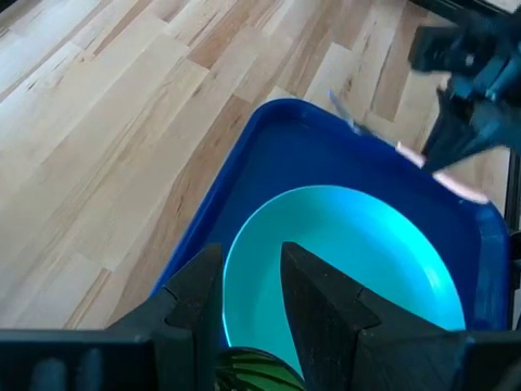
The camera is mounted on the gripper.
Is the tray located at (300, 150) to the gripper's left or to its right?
right
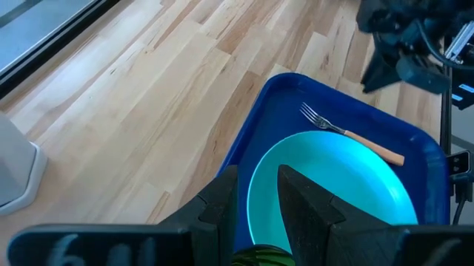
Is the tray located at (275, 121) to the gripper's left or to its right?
right
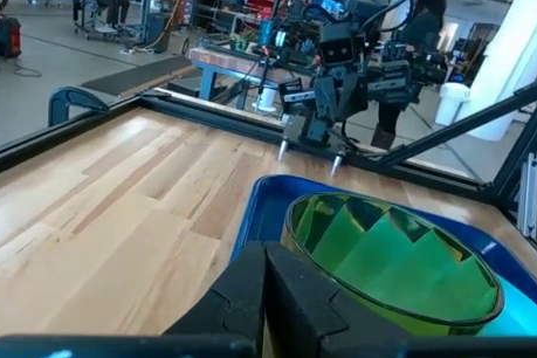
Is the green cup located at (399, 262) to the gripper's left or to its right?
right
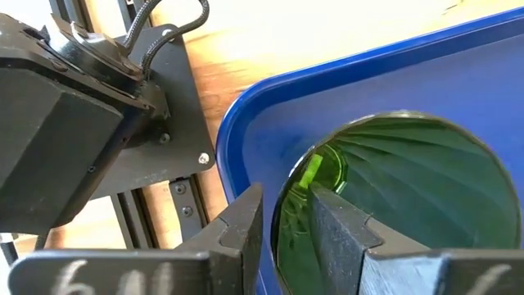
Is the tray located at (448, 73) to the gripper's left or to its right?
right
